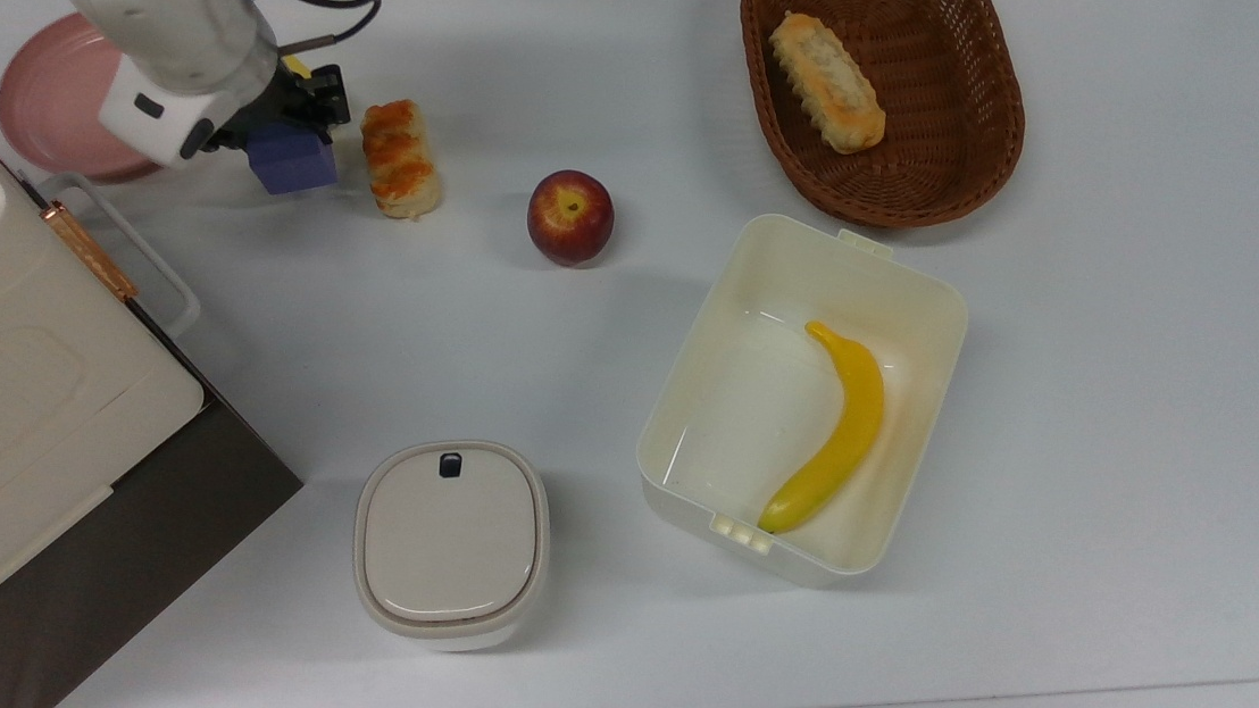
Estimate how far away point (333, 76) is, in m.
0.804
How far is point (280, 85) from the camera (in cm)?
75.0
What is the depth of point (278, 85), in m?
0.747
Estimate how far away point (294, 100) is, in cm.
79.5
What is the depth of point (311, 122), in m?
0.834
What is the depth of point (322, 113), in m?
0.850
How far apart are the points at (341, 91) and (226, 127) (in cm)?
9.3
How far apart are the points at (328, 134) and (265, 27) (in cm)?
20.0
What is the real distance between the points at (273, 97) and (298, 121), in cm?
7.3
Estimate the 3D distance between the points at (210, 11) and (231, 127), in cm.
16.4
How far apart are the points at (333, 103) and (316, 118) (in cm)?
3.6
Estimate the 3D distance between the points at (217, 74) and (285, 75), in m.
0.102
